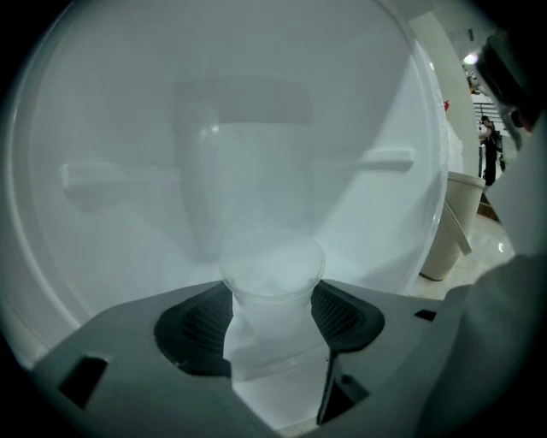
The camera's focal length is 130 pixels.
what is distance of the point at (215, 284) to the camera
About 3.0 inches.

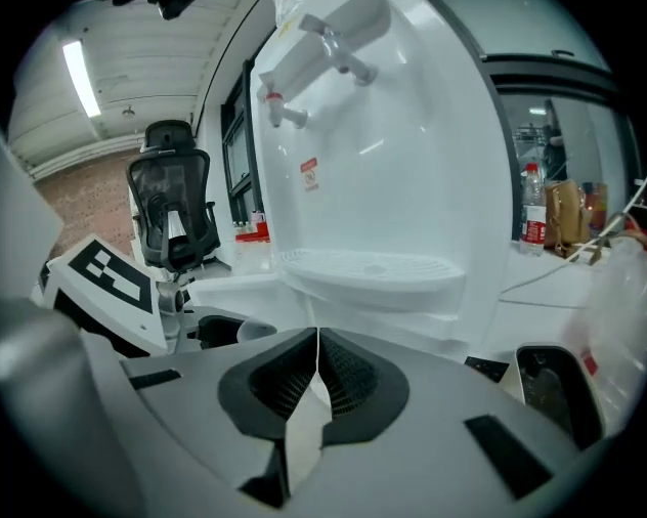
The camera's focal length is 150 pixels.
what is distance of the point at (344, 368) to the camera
About 3.0 inches.

